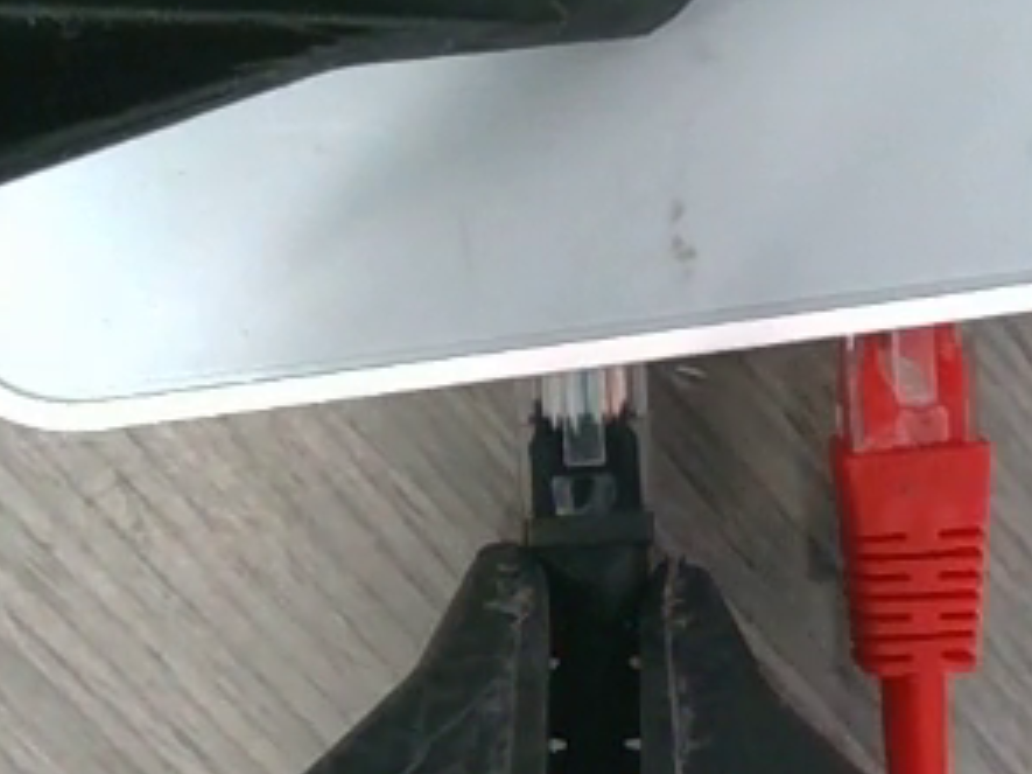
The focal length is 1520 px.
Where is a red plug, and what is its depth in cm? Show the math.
Location: (907, 453)
Endpoints: (844, 576), (984, 576)
Size in pixels = 984 − 844 = 140 px
Real size ≈ 1.2 cm
Depth = focal length × real size / size in pixels = 1520 × 1.2 / 140 = 13.0 cm
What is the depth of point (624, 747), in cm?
9.8
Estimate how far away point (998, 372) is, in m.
0.149
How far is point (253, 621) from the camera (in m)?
0.152
